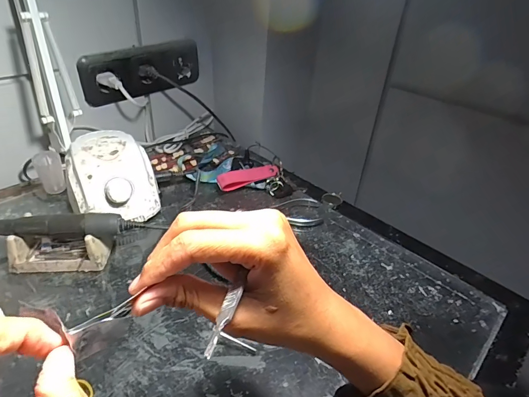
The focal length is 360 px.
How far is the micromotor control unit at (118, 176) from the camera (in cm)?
49.4
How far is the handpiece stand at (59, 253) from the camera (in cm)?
41.2
